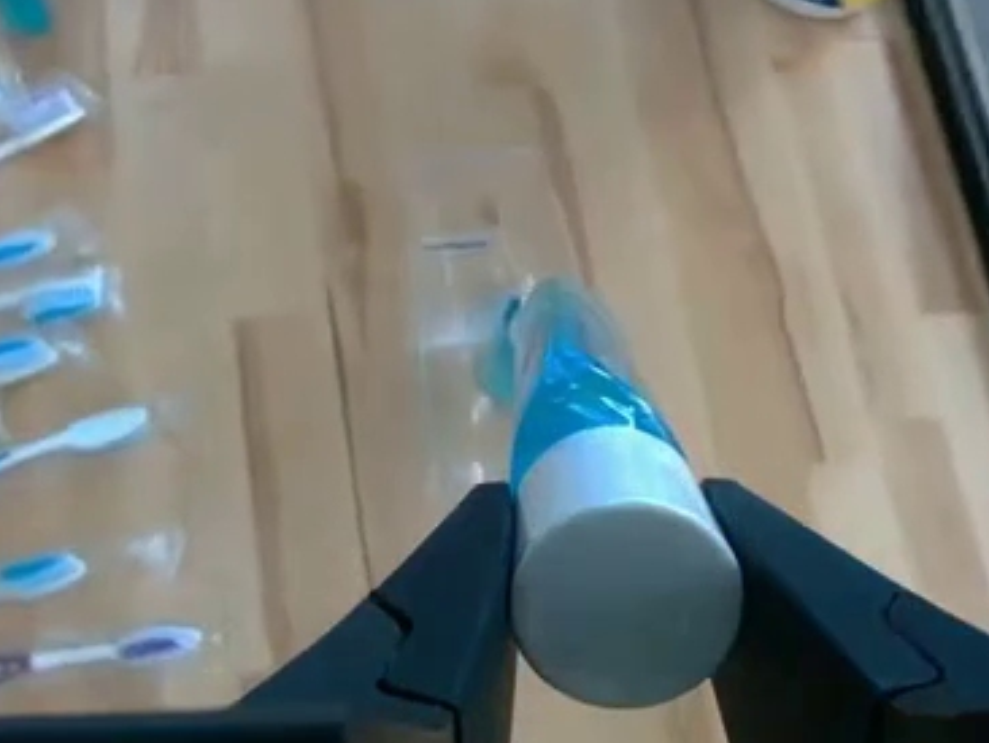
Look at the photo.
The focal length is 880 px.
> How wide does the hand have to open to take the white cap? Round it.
2 centimeters
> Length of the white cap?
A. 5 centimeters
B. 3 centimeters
B.
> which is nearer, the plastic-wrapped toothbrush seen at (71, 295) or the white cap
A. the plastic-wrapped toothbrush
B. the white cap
B.
